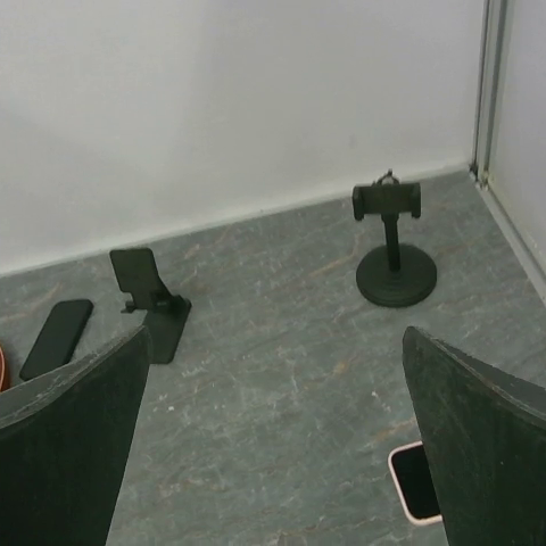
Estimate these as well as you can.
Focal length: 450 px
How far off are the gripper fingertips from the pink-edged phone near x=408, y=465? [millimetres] 386mm.
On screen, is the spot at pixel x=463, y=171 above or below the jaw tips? Above.
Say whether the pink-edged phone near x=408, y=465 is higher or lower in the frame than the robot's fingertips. Lower.
